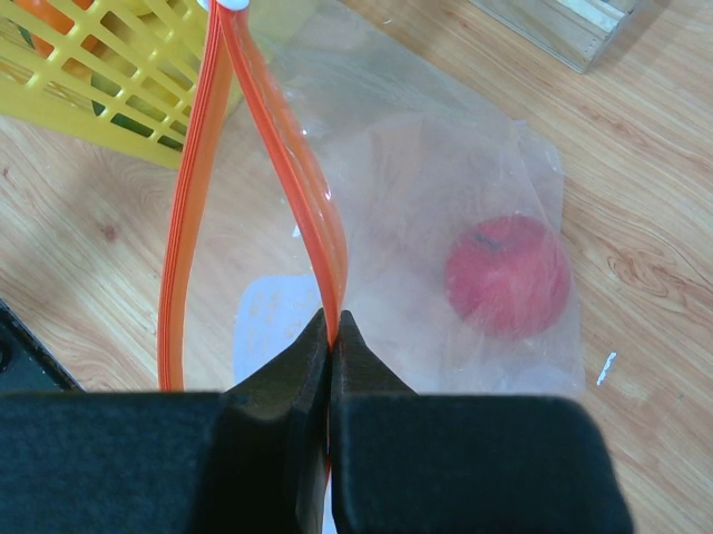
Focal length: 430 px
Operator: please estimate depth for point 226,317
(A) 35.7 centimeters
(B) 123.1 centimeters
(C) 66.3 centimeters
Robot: A
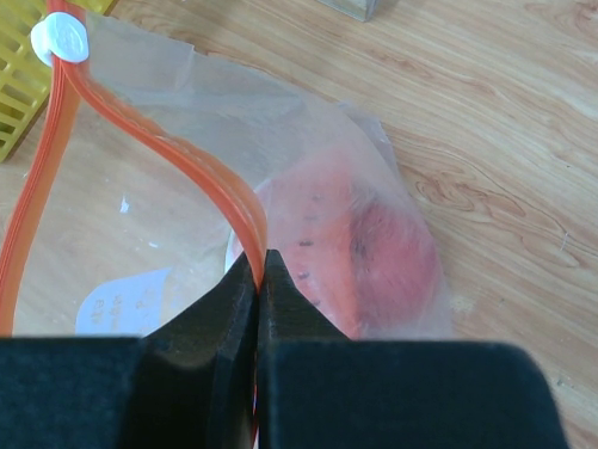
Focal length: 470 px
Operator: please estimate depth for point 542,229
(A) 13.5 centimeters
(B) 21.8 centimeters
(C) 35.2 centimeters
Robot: C
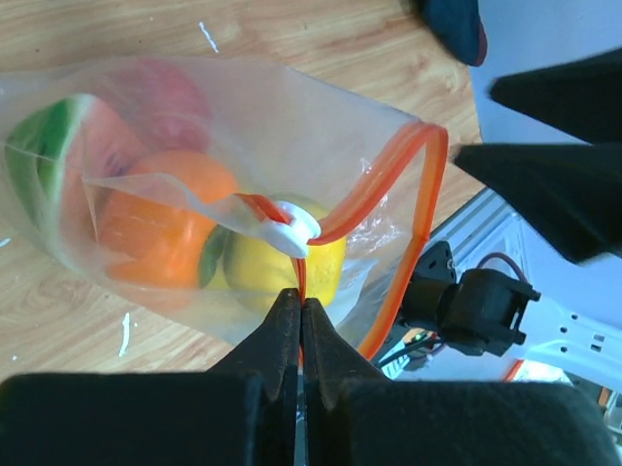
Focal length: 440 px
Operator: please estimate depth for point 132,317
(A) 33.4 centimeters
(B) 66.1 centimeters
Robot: A
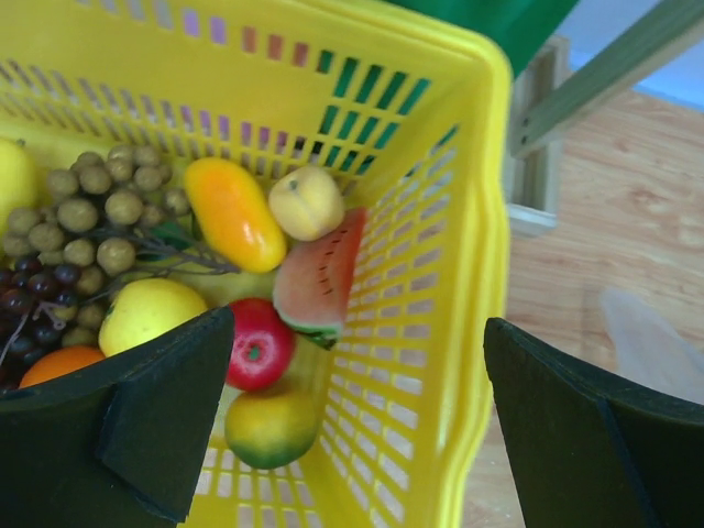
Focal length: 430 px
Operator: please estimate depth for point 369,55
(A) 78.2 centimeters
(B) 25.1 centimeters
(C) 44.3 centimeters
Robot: B
